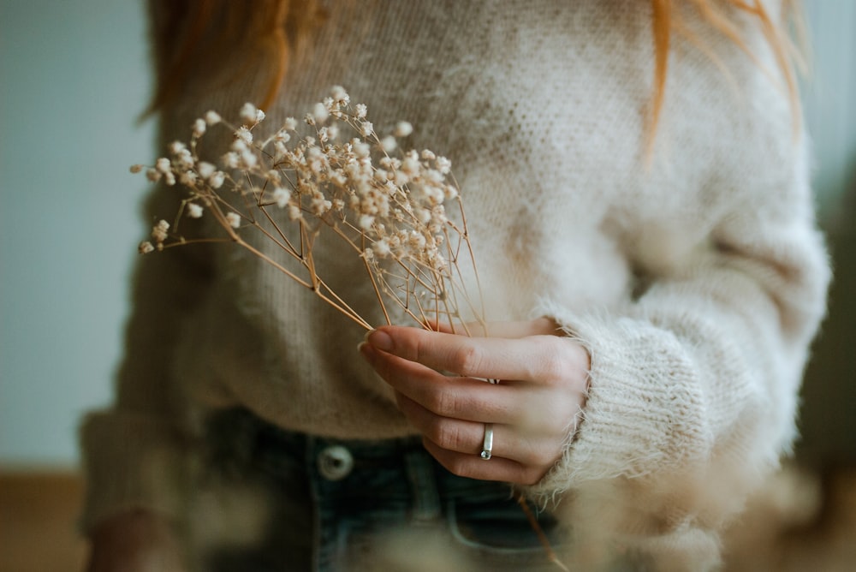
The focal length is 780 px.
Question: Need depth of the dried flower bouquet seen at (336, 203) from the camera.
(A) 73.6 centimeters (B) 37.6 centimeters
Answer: (B)

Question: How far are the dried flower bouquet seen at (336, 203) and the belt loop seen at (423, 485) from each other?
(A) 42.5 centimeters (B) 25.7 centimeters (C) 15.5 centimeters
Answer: (B)

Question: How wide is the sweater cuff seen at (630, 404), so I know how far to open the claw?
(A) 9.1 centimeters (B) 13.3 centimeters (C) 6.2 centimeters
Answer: (A)

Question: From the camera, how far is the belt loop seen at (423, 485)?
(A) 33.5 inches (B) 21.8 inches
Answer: (B)

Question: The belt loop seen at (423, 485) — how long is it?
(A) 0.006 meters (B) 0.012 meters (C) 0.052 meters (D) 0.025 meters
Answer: (C)

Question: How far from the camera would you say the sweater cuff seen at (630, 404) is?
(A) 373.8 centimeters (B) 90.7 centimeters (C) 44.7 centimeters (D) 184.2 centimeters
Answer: (C)

